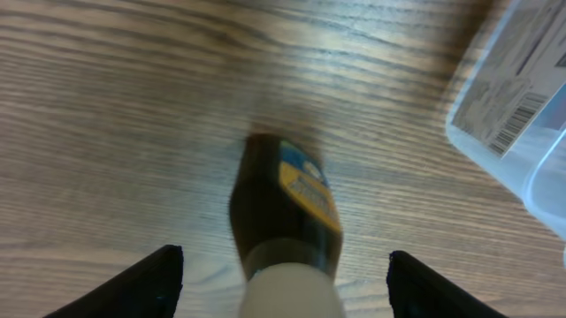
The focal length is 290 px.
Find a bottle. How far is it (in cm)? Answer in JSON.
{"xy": [284, 215], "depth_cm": 9.7}
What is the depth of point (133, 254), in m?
0.20
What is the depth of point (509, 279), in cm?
21.0
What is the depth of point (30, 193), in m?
0.17
